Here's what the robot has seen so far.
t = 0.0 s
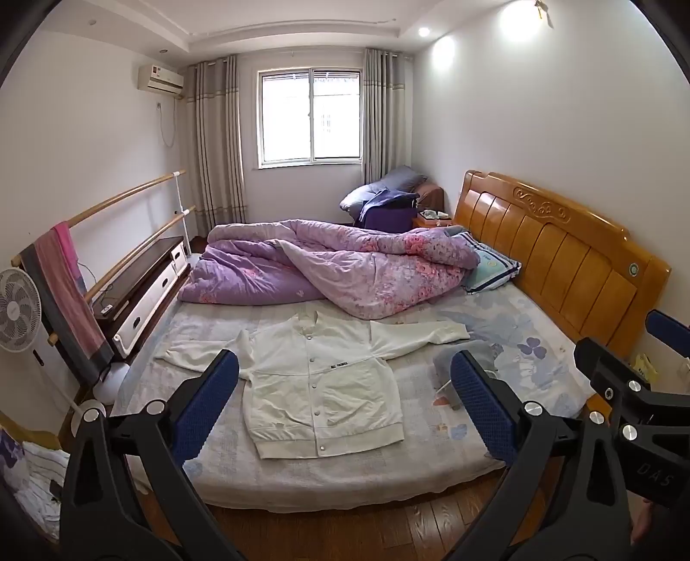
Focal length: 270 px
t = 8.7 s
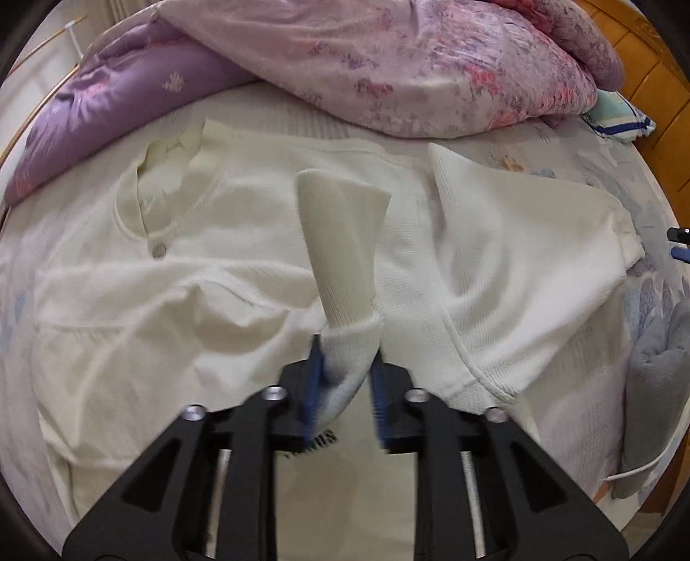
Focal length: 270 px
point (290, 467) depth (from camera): 13 cm
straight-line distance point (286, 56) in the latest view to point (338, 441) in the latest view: 36 cm
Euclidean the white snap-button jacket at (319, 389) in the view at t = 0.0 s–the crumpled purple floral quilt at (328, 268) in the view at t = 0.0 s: 64 cm
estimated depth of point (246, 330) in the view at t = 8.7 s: 15 cm
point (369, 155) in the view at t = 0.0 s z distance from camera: 323 cm
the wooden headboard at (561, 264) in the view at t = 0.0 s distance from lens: 107 cm
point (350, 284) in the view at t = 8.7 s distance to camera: 10 cm
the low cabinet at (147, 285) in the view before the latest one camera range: 178 cm
